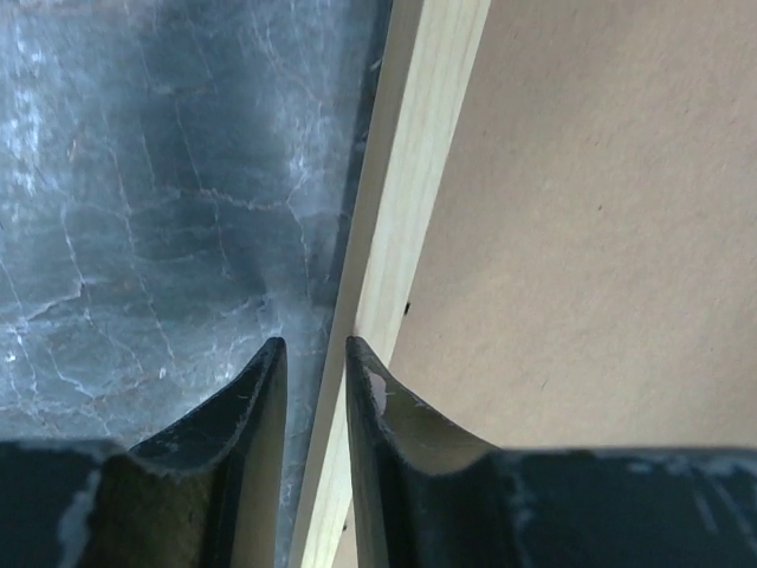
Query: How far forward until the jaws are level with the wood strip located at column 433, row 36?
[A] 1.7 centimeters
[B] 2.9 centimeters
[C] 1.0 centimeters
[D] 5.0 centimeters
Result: B
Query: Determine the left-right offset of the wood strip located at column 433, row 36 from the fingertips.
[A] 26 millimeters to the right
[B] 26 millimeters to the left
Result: A
